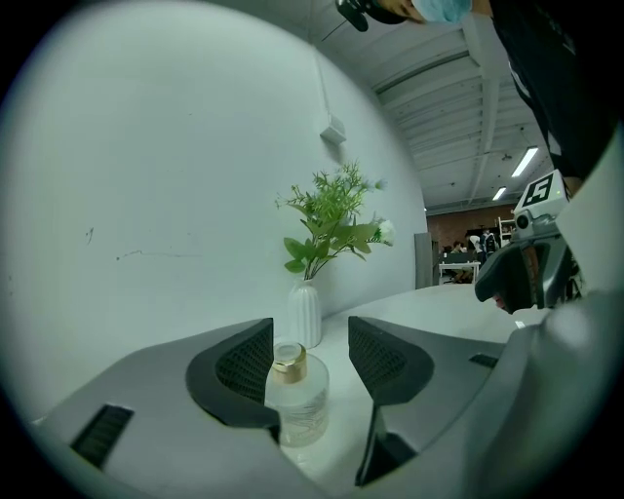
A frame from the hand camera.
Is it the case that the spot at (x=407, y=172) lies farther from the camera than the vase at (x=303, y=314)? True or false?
True
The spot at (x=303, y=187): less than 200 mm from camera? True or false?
False
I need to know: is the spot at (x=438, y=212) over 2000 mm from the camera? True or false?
True
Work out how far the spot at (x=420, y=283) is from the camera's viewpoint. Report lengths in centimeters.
Approximately 106.2 cm
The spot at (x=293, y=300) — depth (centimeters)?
Approximately 25.0 cm
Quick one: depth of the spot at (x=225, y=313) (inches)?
Approximately 9.1 in
